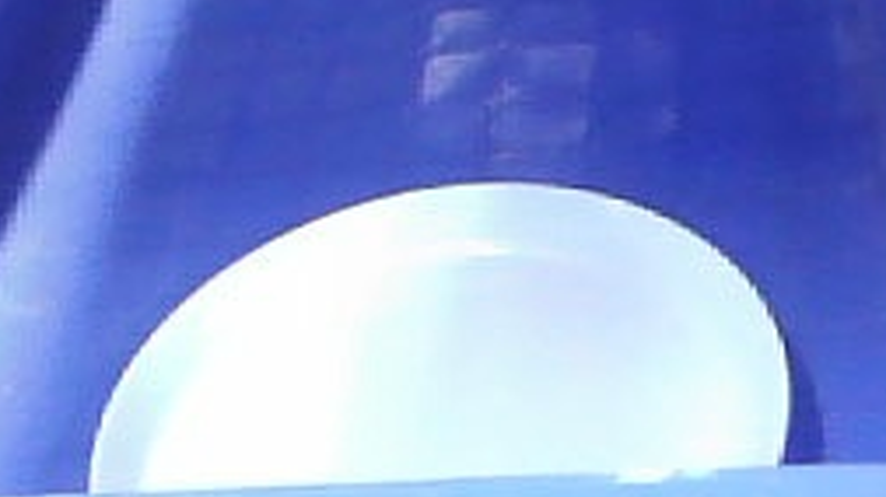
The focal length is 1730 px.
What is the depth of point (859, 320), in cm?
49.2
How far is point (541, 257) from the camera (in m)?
0.512
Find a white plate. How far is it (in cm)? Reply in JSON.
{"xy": [439, 355], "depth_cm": 49.5}
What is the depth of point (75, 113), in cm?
63.2
